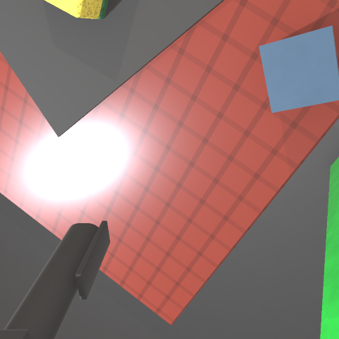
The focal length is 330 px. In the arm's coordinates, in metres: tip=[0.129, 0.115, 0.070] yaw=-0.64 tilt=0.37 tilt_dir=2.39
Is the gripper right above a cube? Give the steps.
Cube: at (301, 70)
Spot straight below the gripper: (285, 128)
Gap right in the picture ≈ 0.012 m
Gap up in the picture ≈ 0.048 m
Picture right, in the arm's axes = (cos(yaw), sin(yaw)) = (cos(-0.64), sin(-0.64)) = (0.802, -0.597)
Picture up, in the arm's axes = (-sin(yaw), cos(yaw)) = (0.597, 0.802)
Move = gap right × picture right + gap up × picture up = 0.012 × (0.802, -0.597) + 0.048 × (0.597, 0.802) = (0.038, 0.031) m
New position = tip + move = (0.129, 0.115) + (0.038, 0.031) = (0.167, 0.146) m
Length of the move = √(0.038² + 0.031²) = 0.049 m
Lined up (within 0.02 m)? 0.049 ≥ 0.02, so no
